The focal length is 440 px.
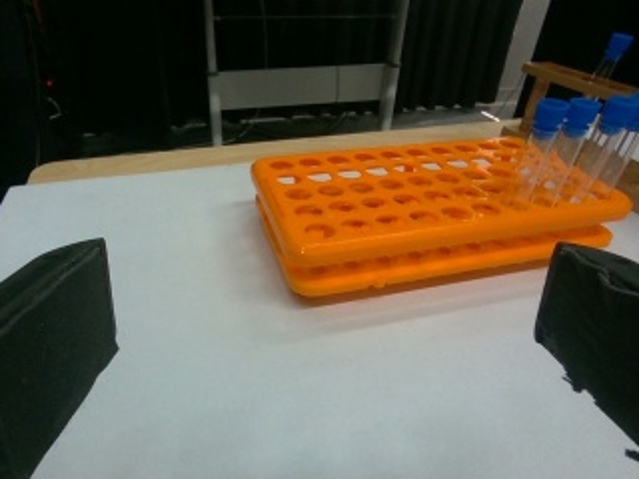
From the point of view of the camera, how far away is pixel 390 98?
6.211 ft

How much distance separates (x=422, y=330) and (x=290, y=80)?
1.660 m

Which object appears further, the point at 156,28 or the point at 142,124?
the point at 142,124

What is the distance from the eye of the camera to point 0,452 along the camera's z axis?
55mm

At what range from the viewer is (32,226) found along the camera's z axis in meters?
0.320

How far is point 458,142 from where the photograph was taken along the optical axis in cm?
38.0

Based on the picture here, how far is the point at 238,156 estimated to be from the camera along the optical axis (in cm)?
49.7

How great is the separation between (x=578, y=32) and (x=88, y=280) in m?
1.617

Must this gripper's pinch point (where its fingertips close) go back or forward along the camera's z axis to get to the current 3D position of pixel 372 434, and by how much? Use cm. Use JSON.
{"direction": "forward", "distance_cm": 8.9}

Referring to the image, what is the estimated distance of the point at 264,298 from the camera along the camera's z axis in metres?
0.274

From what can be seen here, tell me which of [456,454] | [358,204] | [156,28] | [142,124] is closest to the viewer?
[456,454]

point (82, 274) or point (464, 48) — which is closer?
point (82, 274)

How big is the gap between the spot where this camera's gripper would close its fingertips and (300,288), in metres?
0.146

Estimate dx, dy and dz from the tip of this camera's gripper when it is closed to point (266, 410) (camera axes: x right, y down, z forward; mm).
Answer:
(-26, 75, 94)

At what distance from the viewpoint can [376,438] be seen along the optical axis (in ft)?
0.661

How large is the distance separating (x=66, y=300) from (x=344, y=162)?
288 mm

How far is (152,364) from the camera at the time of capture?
224 millimetres

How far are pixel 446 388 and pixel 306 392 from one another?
7.2 centimetres

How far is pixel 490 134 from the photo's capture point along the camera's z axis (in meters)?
0.601

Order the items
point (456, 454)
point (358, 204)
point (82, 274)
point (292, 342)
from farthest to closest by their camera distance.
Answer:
point (358, 204), point (292, 342), point (456, 454), point (82, 274)

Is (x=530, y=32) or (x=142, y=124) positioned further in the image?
(x=530, y=32)

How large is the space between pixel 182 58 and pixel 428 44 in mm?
1283

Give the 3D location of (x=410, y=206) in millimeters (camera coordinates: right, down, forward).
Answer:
(58, -21, 285)

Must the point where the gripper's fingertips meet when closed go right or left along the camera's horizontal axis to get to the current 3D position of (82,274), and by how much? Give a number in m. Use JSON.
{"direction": "left", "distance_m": 0.042}

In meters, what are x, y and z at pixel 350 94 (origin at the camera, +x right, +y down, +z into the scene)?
(0.130, -0.623, 1.885)

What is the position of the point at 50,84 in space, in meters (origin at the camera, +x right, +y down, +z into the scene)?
(-1.121, -0.647, 1.715)

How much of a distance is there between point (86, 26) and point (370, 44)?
50.94 inches
